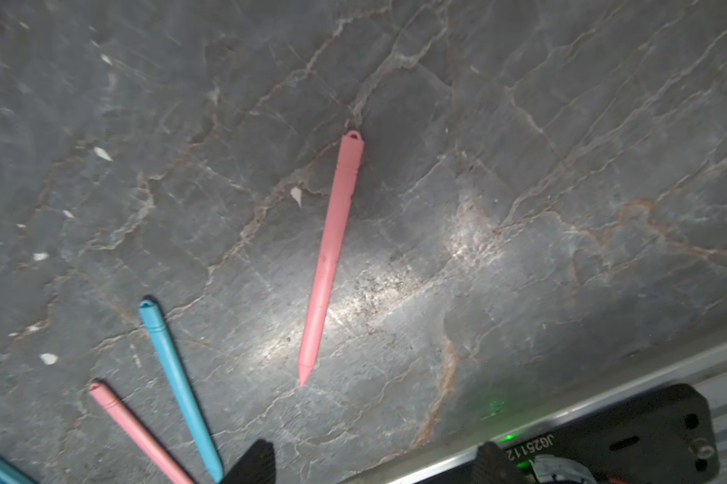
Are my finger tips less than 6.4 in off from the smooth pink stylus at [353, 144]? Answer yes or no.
Yes.
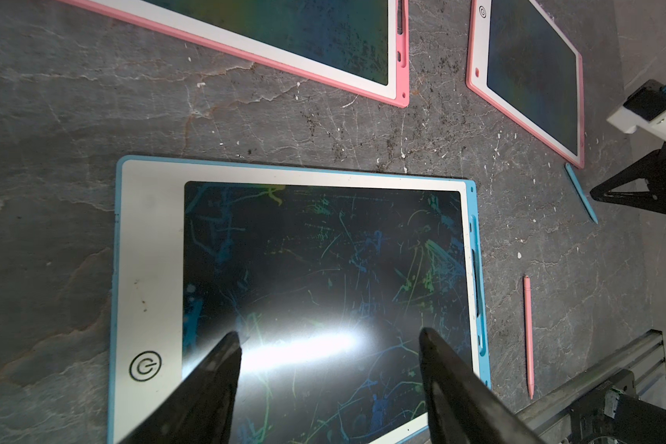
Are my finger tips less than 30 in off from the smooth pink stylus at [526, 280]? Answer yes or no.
Yes.
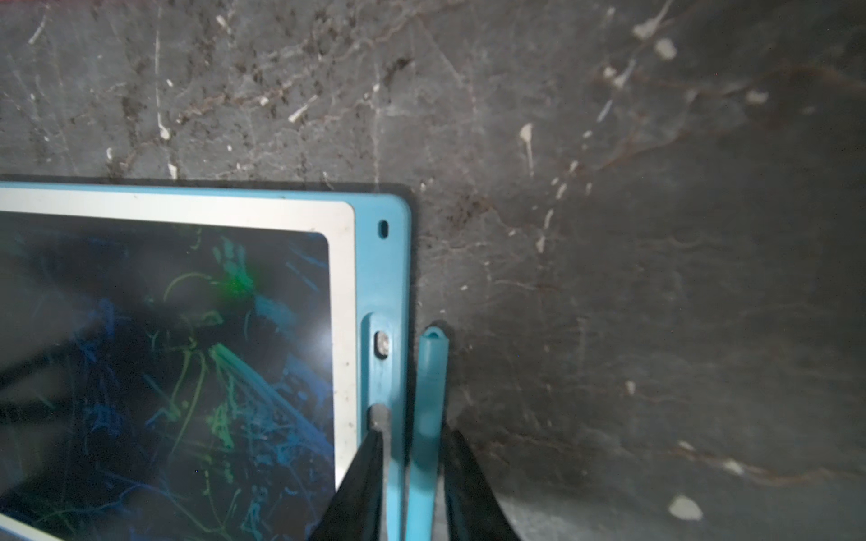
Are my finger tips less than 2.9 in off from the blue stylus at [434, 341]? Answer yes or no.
Yes.
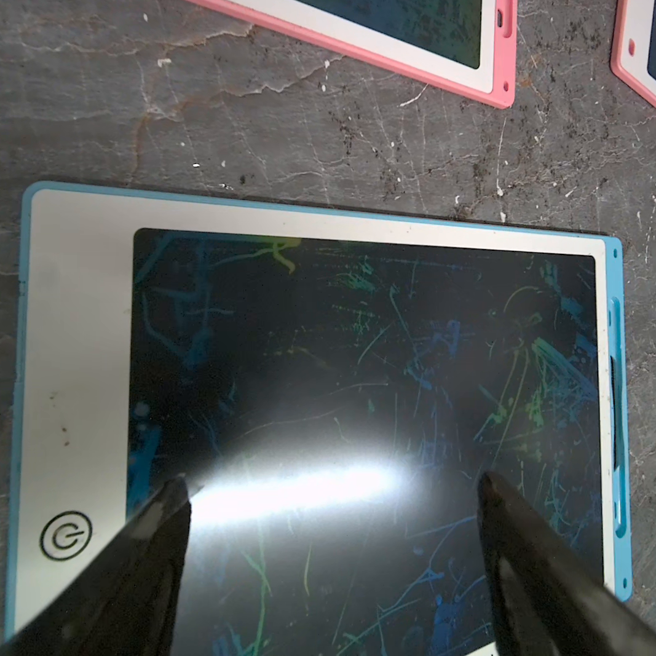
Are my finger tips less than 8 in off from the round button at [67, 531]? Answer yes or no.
Yes.
